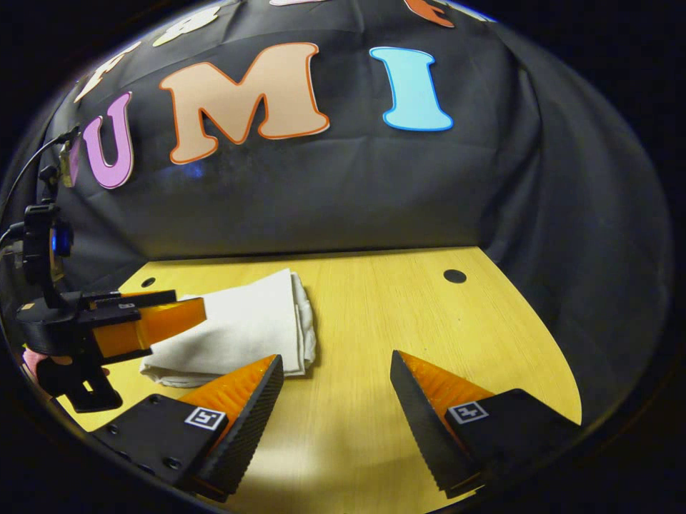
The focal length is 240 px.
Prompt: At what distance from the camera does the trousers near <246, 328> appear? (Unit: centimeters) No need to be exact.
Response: ~33 cm

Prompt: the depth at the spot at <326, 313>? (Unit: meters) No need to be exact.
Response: ~0.42 m

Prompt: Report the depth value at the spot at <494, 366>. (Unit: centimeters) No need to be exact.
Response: ~27 cm

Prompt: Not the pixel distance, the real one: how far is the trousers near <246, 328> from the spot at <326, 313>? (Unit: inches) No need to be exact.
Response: ~6 in

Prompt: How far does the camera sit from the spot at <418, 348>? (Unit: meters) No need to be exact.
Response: ~0.33 m

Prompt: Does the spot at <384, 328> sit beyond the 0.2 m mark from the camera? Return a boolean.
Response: true

